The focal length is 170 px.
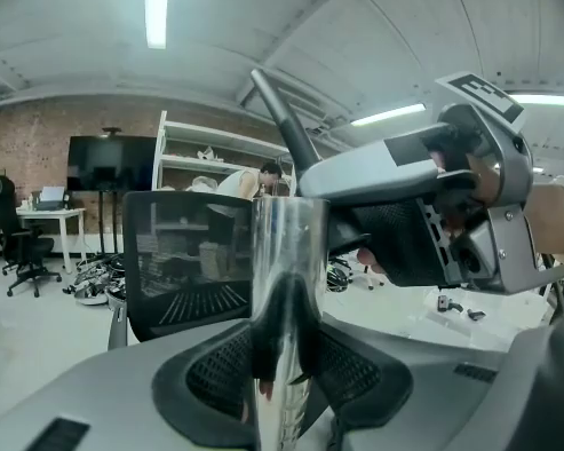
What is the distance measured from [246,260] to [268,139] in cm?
321.0

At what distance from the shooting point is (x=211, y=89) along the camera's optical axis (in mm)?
2624

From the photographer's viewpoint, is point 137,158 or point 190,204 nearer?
point 190,204

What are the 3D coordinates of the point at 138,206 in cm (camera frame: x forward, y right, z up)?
(46.7, -45.7, 6.6)

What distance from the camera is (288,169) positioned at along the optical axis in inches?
139.66

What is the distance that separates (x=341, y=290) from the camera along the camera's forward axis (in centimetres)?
209.8

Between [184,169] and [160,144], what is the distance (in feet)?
2.486

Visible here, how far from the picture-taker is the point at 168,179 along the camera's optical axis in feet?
7.982

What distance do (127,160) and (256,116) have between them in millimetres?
2298

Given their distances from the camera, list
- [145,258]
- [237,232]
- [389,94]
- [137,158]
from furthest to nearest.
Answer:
[389,94] → [137,158] → [237,232] → [145,258]

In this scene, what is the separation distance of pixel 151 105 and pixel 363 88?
11.096 ft

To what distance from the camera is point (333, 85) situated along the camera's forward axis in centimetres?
236.8

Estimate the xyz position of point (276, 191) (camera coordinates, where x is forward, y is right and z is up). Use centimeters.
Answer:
(351.0, -11.6, 68.9)

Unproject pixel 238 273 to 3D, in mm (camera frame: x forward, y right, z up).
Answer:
(647, -169, -184)

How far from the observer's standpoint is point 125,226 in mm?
424

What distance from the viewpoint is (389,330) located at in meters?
1.324

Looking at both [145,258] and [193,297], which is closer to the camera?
[145,258]

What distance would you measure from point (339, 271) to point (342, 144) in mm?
3183

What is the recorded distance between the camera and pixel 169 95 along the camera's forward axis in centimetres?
217.7

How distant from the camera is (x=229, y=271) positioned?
0.631 metres

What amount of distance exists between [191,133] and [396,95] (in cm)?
324.5

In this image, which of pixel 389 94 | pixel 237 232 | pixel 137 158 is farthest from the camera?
pixel 389 94

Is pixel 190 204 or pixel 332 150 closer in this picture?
pixel 190 204
